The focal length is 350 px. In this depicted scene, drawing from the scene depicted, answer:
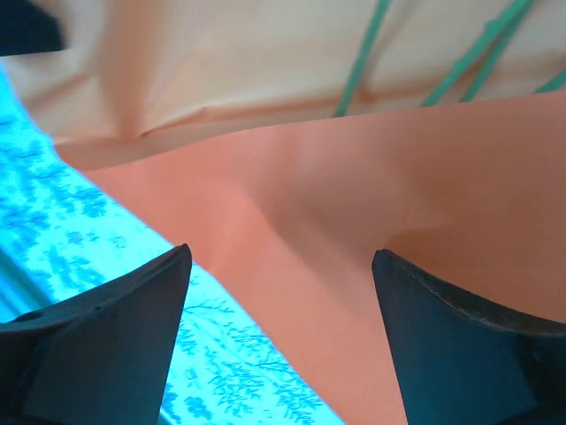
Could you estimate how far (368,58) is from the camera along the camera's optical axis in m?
0.17

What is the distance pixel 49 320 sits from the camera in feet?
0.23

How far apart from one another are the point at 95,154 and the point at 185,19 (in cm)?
10.5

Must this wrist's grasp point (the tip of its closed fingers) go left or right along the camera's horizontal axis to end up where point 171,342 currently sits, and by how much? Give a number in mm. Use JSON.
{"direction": "left", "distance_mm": 39}

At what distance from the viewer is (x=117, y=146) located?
0.746 feet

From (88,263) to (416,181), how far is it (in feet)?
0.78

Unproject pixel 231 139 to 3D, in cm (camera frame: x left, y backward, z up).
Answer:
(2.9, -18.7, 3.8)

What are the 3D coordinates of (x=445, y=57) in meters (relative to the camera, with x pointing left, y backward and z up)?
(-0.075, -0.162, 0.072)

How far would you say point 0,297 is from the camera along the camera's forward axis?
29.9 cm

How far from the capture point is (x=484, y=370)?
67 millimetres

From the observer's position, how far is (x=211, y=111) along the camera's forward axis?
0.20 metres

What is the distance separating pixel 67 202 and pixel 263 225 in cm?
16.1

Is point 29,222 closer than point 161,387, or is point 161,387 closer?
point 161,387

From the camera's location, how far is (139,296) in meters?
0.10

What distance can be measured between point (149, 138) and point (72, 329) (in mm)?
174

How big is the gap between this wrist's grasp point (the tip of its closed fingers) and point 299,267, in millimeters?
50

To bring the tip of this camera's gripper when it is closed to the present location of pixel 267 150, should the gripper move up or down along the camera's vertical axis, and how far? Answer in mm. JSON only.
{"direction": "up", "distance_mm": 50}

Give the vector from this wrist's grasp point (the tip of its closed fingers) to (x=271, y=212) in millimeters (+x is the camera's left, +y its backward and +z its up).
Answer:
(6, -41, 18)

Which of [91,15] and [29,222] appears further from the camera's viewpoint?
[29,222]

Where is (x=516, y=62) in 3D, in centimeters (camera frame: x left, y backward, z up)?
(-10.3, -15.4, 6.6)

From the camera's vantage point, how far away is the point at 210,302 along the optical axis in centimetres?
23.2

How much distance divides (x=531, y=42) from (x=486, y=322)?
0.464 ft

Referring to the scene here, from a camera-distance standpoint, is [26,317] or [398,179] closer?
[26,317]

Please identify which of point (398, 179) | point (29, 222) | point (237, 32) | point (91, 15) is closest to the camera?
point (398, 179)

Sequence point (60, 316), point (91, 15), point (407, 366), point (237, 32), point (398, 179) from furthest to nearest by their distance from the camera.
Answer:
point (91, 15), point (237, 32), point (398, 179), point (407, 366), point (60, 316)

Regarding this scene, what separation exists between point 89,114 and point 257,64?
0.12 meters

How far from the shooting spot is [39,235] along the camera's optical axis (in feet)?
0.89
